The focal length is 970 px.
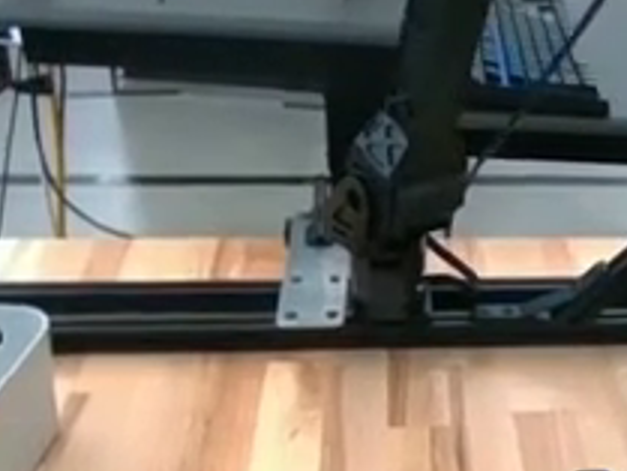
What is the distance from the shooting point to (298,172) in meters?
3.106

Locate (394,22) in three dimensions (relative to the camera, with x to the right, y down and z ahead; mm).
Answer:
(85, -211, 1003)

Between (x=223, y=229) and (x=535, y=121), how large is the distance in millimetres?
1859

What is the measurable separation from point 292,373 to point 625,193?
2.187 meters

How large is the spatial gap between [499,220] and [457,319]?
6.160ft

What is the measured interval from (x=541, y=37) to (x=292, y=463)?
0.708m

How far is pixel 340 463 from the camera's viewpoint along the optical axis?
2.062ft

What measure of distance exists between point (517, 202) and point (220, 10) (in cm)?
175.9

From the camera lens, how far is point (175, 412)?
2.256 feet

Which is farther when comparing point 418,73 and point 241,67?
point 241,67

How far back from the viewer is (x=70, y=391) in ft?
2.352

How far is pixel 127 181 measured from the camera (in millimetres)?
3091

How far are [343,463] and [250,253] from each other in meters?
0.292

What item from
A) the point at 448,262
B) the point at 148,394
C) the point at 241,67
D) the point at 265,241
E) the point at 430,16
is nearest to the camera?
the point at 430,16

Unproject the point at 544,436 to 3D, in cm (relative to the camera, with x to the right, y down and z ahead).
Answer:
(15.5, 13.6, 63.7)

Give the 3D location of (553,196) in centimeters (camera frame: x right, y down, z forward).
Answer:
(67.3, -11.4, 269.6)

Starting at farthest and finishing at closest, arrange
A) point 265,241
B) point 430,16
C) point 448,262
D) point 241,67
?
point 241,67 > point 265,241 > point 448,262 > point 430,16

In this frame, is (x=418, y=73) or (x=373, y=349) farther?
(x=373, y=349)

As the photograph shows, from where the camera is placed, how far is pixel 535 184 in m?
2.783

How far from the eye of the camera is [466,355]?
72.7cm

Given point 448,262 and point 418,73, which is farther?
point 448,262

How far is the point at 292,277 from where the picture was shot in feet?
2.632

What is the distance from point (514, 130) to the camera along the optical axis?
3.278 feet
